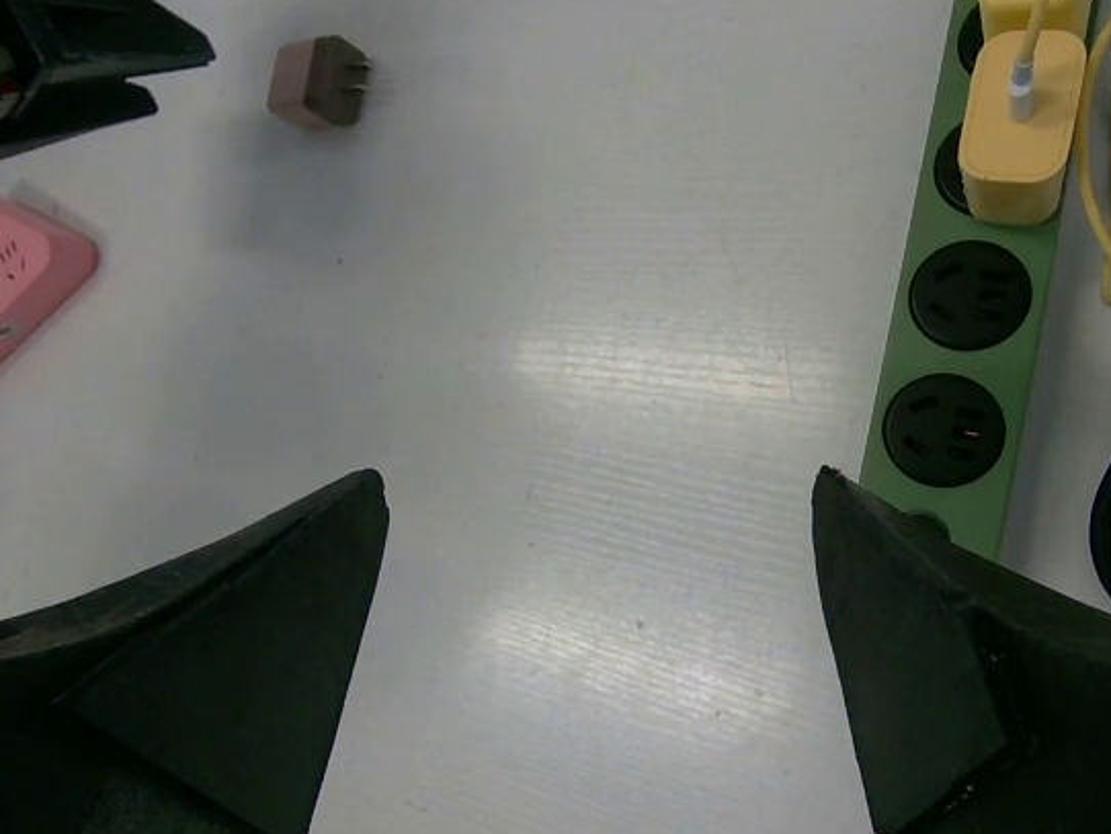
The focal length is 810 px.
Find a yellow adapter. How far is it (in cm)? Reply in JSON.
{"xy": [1013, 160], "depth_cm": 21.7}
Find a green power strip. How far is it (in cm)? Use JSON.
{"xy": [950, 404], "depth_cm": 25.7}
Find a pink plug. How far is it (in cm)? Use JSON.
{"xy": [17, 263], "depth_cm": 49.9}
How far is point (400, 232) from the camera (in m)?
0.409
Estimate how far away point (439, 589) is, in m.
0.367
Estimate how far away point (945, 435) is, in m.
0.256
